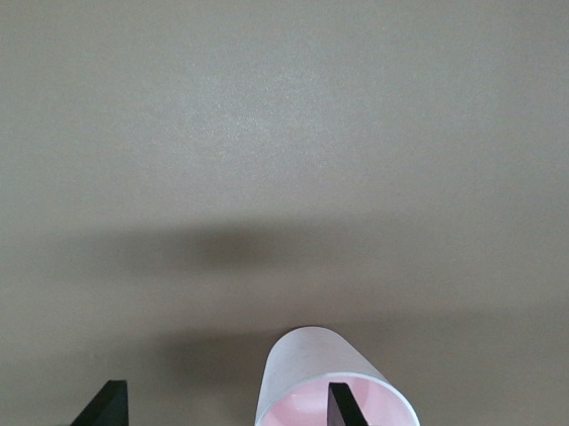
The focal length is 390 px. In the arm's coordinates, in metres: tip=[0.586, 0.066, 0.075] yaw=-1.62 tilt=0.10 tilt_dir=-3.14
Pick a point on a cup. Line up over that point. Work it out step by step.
Cup: at (312, 358)
Spot straight below the gripper: (235, 323)
Error right in the image ~ 0.038 m
Error up in the image ~ 0.006 m (measured parallel to the ground, though from here the point appears below the landing spot)
Image right, in the arm's axes = (cos(yaw), sin(yaw)) = (cos(-1.62), sin(-1.62)) = (-0.049, -0.999)
Image up, in the arm's axes = (-sin(yaw), cos(yaw)) = (0.999, -0.049)
Move = error right * image right + error up * image up = 0.038 * (-0.049, -0.999) + 0.006 * (0.999, -0.049) = (0.004, -0.038) m
New position = tip + move = (0.586, 0.066) + (0.004, -0.038) = (0.590, 0.028) m
Length of the move = sqrt(0.004**2 + (-0.038)**2) = 0.038 m
Lined up to begin with (within 0.02 m)? 0.038 >= 0.02, so no
